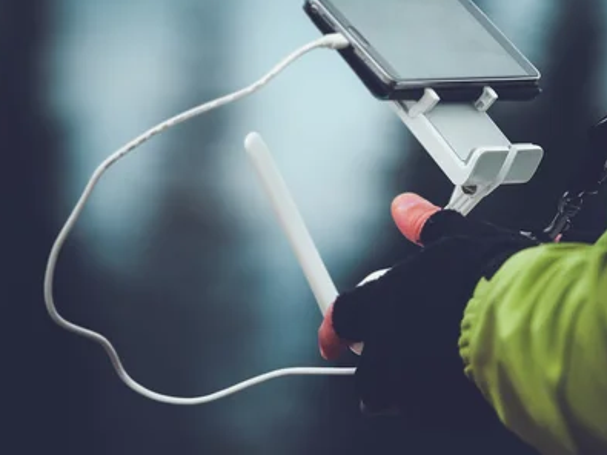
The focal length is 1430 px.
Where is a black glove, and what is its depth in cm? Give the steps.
Location: (424, 323)
Edges: (392, 411), (463, 217)
Span in pixels = √((463 − 392)² + (411 − 217)²) = 207 px
Real span ≈ 10.9 cm
Depth = focal length × real span ÷ span in pixels = 1430 × 10.9 ÷ 207 = 75.3 cm
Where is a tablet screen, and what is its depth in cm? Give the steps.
Location: (427, 36)
Edges: (321, 2), (535, 69)
Span in pixels = √((535 − 321)² + (69 − 2)²) = 224 px
Real span ≈ 15.1 cm
Depth = focal length × real span ÷ span in pixels = 1430 × 15.1 ÷ 224 = 96.4 cm
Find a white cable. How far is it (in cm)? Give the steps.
Location: (88, 191)
Edges: (125, 381), (321, 37)
Span in pixels = √((321 − 125)² + (381 − 37)²) = 396 px
Real span ≈ 25.4 cm
Depth = focal length × real span ÷ span in pixels = 1430 × 25.4 ÷ 396 = 91.7 cm
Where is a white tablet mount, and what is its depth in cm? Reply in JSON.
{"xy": [463, 136], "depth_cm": 92.6}
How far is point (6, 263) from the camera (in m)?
1.39
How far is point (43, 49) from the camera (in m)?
1.38
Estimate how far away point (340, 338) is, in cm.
81.8
